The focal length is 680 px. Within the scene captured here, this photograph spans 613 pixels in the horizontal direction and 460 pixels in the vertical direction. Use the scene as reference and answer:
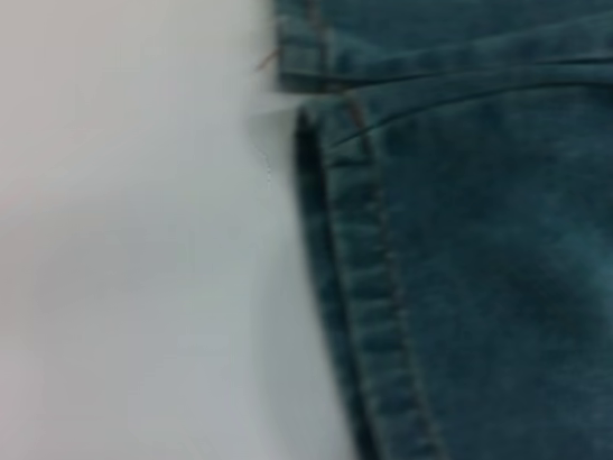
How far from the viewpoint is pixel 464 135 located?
0.744ft

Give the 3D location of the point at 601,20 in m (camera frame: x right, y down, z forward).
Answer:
(0.099, -0.070, 0.233)

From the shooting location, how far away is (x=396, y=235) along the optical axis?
0.759ft

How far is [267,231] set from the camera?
0.239 m

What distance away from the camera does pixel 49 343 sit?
0.234 metres

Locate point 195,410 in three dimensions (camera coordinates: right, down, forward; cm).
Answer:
(-3.7, 6.0, 22.7)

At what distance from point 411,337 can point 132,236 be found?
0.103 meters

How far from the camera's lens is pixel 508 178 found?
22.6 centimetres

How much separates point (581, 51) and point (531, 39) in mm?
16

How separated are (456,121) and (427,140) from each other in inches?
0.44

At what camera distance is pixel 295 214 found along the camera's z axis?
0.788 ft

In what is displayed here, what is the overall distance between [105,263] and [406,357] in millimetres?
108

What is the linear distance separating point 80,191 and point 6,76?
0.053 metres

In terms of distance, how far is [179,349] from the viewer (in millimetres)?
232

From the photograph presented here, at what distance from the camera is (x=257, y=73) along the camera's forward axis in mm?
253

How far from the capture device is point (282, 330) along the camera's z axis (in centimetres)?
23.1

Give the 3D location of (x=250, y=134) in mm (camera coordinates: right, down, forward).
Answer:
(-20, -35, 247)

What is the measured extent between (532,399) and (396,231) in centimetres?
6.9
